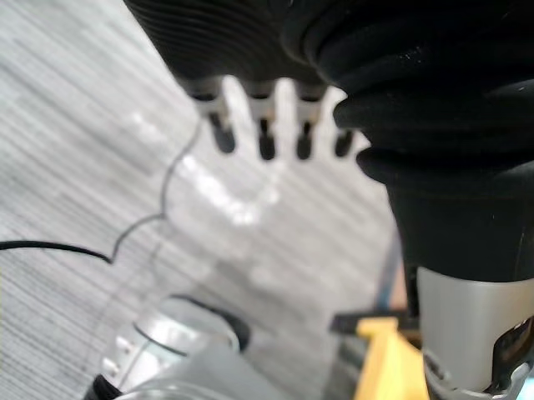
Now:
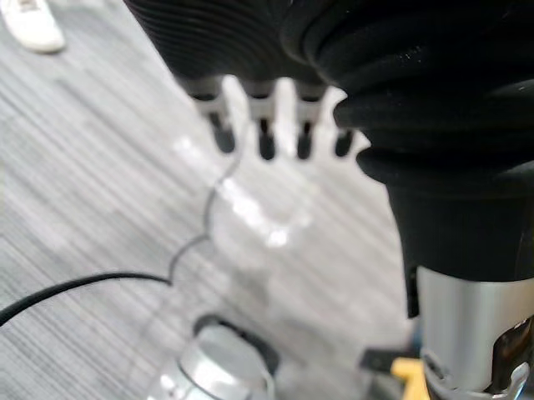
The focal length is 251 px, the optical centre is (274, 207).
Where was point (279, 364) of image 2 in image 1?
[249, 336]
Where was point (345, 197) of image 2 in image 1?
[311, 172]
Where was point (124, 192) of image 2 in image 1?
[70, 174]
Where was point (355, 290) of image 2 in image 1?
[323, 261]
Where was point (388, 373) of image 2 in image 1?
[354, 334]
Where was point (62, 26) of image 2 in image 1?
out of view
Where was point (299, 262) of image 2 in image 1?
[266, 237]
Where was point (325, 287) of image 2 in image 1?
[294, 259]
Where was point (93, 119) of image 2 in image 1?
[27, 95]
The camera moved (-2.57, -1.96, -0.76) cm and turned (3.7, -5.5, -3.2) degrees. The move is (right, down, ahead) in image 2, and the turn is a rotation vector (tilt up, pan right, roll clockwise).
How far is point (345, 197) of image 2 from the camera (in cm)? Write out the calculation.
Same point in image 1: (311, 172)
Lens distortion: small
Corrected for the turn = (311, 172) rotated by (-3.7, 5.5, 3.2) degrees = (337, 191)
Disparity in x = 337 - 345 = -8 px, too small to triangulate
Depth ≈ 73.0 cm
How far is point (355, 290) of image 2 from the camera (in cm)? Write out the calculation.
Same point in image 1: (323, 261)
Lens distortion: small
Corrected for the turn = (323, 261) rotated by (-3.7, 5.5, 3.2) degrees = (346, 283)
Disparity in x = 346 - 355 = -9 px, too small to triangulate
Depth ≈ 61.2 cm
